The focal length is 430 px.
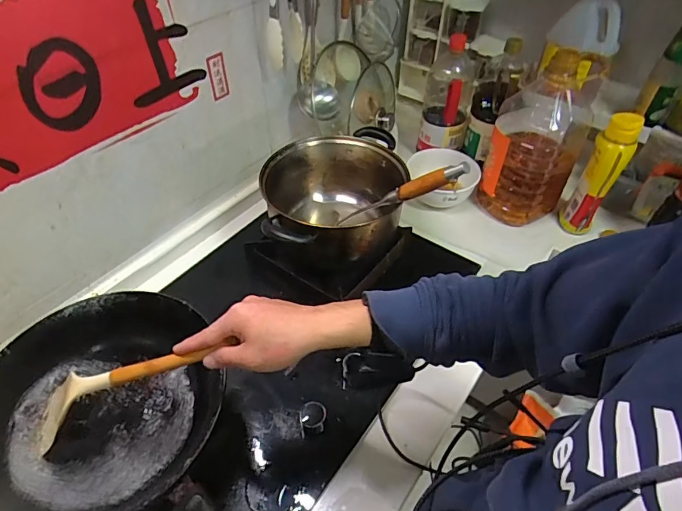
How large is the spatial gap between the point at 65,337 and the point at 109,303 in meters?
0.067

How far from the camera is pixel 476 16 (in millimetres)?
1014

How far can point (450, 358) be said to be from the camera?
47.7 cm

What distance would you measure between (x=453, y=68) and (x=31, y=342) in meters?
0.965

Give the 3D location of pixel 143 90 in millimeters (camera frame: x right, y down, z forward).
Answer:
(-302, -252, 665)

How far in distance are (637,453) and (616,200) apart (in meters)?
0.894

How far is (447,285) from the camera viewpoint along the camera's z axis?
0.468 meters

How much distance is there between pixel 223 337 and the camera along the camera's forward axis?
45.8 cm

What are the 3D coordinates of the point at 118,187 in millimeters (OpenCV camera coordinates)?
(-361, -109, 705)

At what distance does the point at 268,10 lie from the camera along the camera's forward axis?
2.358 ft

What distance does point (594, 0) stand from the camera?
0.849m

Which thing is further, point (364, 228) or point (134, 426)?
point (364, 228)

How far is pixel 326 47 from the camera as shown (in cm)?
93.0

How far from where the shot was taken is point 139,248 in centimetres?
78.4

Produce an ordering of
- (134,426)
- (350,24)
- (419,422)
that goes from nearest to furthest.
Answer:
(134,426) < (419,422) < (350,24)

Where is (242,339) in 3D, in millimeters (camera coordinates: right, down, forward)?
(-102, 88, 451)

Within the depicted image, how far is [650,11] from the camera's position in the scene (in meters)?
0.871

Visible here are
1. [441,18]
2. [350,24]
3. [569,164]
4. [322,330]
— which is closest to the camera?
[322,330]

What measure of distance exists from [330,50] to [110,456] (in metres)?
0.841

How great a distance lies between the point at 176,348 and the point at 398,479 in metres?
0.345

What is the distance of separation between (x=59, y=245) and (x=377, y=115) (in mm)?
651

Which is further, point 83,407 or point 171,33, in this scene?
point 171,33
